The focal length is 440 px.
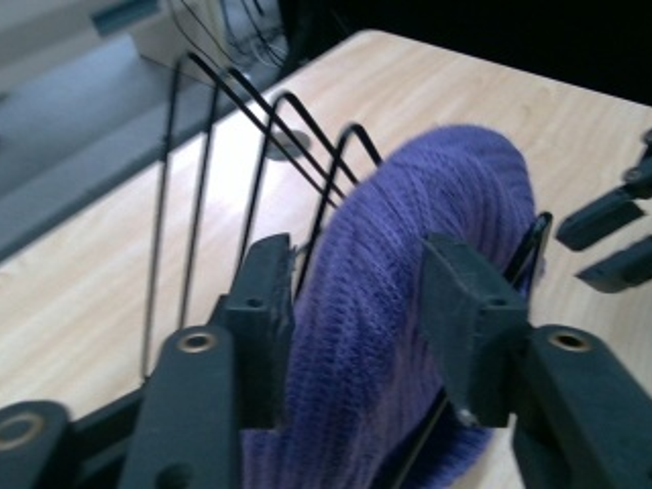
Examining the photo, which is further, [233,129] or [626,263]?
[233,129]

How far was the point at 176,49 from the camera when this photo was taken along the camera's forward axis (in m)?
1.604

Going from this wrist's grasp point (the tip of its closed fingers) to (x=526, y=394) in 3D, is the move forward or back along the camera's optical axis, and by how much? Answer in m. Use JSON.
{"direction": "back", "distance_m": 0.044}

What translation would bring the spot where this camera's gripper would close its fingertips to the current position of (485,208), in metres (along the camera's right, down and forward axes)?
(0.042, -0.018, 0.021)

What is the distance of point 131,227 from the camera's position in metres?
0.367

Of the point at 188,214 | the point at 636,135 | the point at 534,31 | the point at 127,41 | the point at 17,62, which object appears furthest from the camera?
the point at 127,41

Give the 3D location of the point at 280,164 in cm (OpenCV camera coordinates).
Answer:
(-4.3, -7.5, 41.0)

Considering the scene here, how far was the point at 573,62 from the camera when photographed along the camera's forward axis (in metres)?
1.177

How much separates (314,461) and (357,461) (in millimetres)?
12

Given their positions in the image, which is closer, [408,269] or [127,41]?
[408,269]

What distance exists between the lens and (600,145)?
0.400 m

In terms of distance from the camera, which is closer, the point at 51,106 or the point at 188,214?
the point at 188,214

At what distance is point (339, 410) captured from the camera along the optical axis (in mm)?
107

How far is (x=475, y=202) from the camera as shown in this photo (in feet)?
0.425

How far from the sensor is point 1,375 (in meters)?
0.285

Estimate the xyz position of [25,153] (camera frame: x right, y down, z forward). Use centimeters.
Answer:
(-98.5, -29.7, 140.9)

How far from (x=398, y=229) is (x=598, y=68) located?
1322 mm

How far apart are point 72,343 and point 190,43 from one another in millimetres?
1461

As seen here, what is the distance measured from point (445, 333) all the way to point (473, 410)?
1.5 cm

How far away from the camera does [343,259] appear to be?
0.113 meters

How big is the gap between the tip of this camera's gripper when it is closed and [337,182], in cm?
28.4

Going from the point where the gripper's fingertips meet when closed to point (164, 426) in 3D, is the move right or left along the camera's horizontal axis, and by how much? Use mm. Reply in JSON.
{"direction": "left", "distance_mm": 25}

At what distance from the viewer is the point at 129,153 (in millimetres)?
1372

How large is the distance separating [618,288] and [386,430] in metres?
0.171

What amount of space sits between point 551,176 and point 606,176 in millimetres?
44

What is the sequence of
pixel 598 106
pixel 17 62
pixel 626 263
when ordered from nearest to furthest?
pixel 626 263
pixel 598 106
pixel 17 62

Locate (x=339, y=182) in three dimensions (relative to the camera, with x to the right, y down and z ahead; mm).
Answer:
(11, -55, 390)
